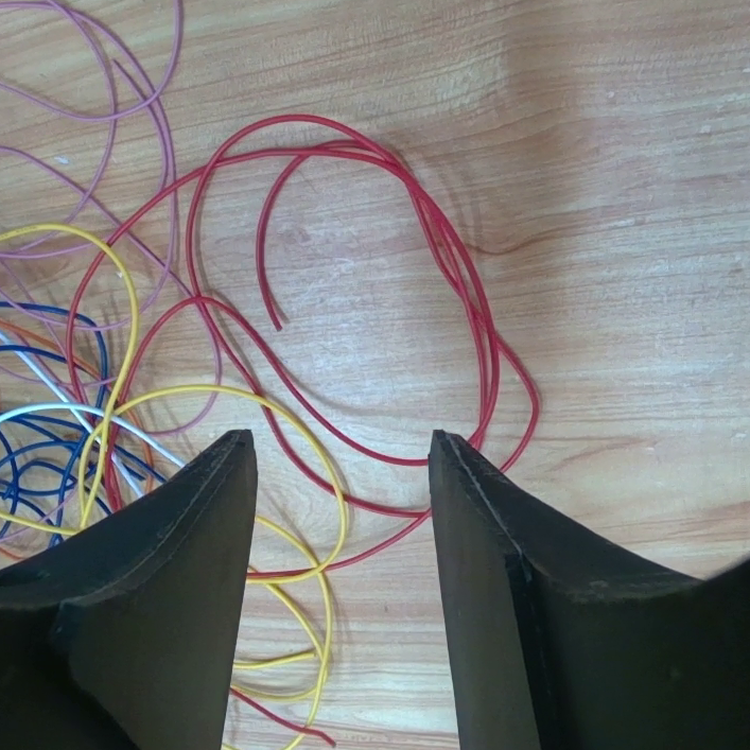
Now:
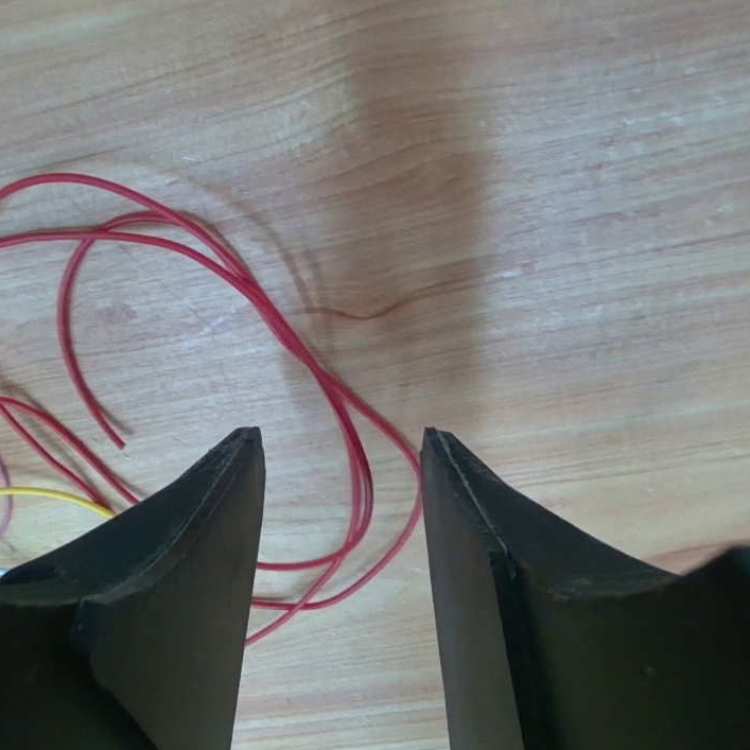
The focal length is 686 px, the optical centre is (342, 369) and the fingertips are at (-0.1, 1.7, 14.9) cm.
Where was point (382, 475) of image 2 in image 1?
[496, 396]
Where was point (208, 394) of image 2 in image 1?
[358, 310]
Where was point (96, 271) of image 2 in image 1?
[285, 199]
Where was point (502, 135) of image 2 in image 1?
[627, 104]
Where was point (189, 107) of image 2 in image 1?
[376, 71]
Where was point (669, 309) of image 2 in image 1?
out of view
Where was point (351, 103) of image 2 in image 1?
[504, 73]
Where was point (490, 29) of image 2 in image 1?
[625, 16]
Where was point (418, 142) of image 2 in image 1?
[555, 107]
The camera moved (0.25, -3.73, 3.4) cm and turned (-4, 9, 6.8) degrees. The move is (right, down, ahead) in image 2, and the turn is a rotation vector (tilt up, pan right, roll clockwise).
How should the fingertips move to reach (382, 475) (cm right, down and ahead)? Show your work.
Same point in image 1: (496, 396)
Lens distortion: small
With the camera's turn undone = (496, 396) rotated by (4, -9, -6.8) degrees = (385, 336)
Shift in y = 336 − 475 = -139 px
Pixels from centre = 336 − 369 = -33 px
Depth = (focal length × move down − pixels from centre × move ahead) / shift = (686 × (-3.73) − (-33) × 3.4) / (-139) = (-2558.78 − (-112.2)) / (-139) = -2446.58 / (-139) = 17.6 cm
Right of the camera = (x − centre x) × depth / focal length = (382 − 342) × 17.6 / 686 = 1.0 cm
Down from the camera = (y − centre y) × depth / focal length = (475 − 369) × 17.6 / 686 = 2.7 cm
From the fingertips = (right, down, depth) − fingertips = (1.0, 2.7, 17.6) − (-0.1, 1.7, 14.9) = (1.1, 1.0, 2.7) cm
Is that point where the fingertips would close? no
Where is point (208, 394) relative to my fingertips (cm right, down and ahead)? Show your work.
Same point in image 1: (358, 310)
Lens distortion: small
With the camera's turn undone = (358, 310) rotated by (4, -9, -6.8) degrees = (239, 266)
Shift in y = 266 − 394 = -128 px
Pixels from centre = 266 − 369 = -103 px
Depth = (focal length × move down − pixels from centre × move ahead) / shift = (686 × (-3.73) − (-103) × 3.4) / (-128) = (-2558.78 − (-350.2)) / (-128) = -2208.58 / (-128) = 17.3 cm
Right of the camera = (x − centre x) × depth / focal length = (208 − 342) × 17.3 / 686 = -3.4 cm
Down from the camera = (y − centre y) × depth / focal length = (394 − 369) × 17.3 / 686 = 0.6 cm
From the fingertips = (right, down, depth) − fingertips = (-3.4, 0.6, 17.3) − (-0.1, 1.7, 14.9) = (-3.3, -1.1, 2.4) cm
Is that point where the fingertips would close? no
